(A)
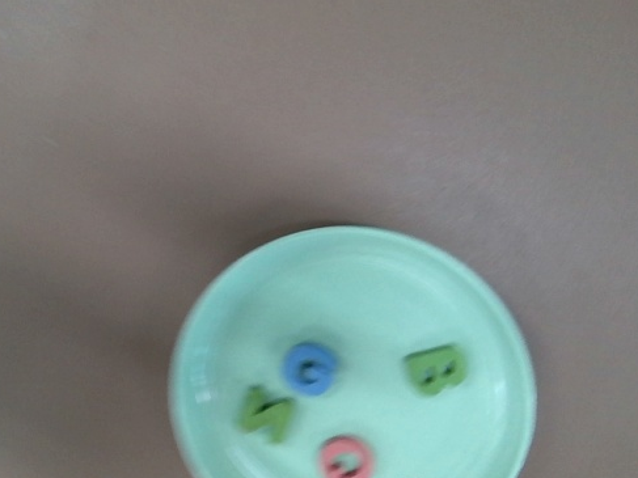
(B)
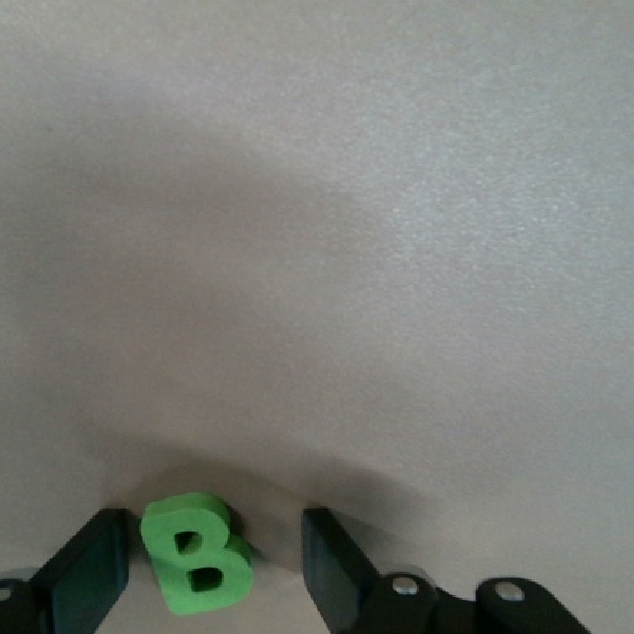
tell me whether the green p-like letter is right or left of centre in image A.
Right
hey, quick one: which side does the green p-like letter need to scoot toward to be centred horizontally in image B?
Right
